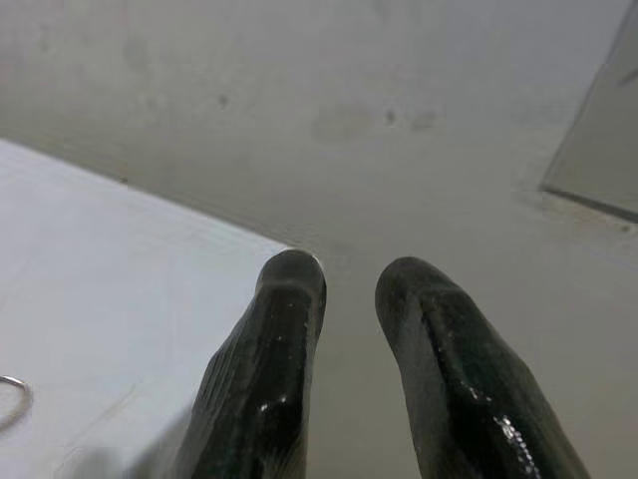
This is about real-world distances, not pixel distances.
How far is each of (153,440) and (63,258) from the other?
0.203m

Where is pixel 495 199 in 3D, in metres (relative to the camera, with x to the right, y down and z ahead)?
(0.189, -0.039, 0.446)

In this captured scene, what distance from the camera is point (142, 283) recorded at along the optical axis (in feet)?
1.028

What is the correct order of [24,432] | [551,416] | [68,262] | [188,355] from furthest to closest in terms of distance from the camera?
[68,262] > [188,355] > [24,432] > [551,416]

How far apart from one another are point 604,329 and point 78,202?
581 millimetres

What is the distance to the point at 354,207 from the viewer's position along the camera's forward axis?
0.521 m

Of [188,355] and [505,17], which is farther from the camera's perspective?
[505,17]

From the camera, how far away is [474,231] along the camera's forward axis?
18.41 inches

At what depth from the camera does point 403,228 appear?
503 mm

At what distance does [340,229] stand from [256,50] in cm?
24.7

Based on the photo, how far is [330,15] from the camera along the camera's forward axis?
0.452m

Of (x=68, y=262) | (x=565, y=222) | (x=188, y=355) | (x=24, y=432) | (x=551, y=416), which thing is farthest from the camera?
(x=565, y=222)

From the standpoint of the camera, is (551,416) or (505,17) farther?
(505,17)

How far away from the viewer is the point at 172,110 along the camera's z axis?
0.590m

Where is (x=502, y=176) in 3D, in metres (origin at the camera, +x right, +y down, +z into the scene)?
(0.192, -0.063, 0.435)

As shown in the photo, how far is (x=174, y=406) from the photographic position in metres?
0.218

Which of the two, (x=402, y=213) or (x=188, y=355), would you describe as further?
(x=402, y=213)

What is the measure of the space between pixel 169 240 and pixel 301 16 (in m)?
0.296

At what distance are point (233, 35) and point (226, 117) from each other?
0.336 feet

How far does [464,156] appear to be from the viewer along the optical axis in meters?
0.446

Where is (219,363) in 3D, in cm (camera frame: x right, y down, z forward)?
(-1.7, 2.1, 6.5)

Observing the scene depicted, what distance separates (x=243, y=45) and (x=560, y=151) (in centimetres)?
38.5

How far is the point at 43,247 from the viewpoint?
0.343 m
